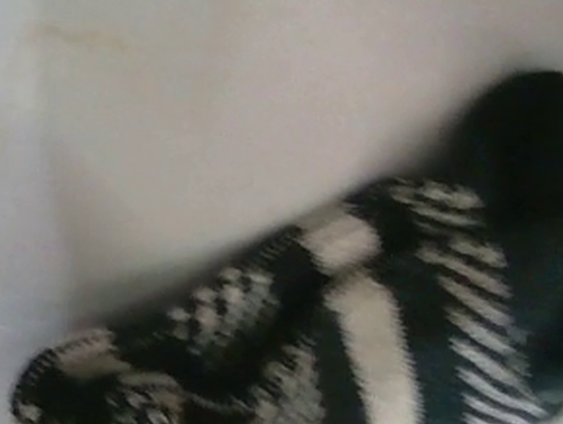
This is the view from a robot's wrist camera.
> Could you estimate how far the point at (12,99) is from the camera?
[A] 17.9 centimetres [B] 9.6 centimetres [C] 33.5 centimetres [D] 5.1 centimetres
[B]
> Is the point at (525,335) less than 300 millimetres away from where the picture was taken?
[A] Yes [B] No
[A]
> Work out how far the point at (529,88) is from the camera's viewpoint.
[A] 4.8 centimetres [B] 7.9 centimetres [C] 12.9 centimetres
[C]
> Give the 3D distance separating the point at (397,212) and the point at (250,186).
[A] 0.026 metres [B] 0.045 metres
[A]
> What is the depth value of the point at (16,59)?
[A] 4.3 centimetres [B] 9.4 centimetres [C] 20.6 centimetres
[B]
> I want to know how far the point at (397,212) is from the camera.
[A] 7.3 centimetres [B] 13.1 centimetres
[B]
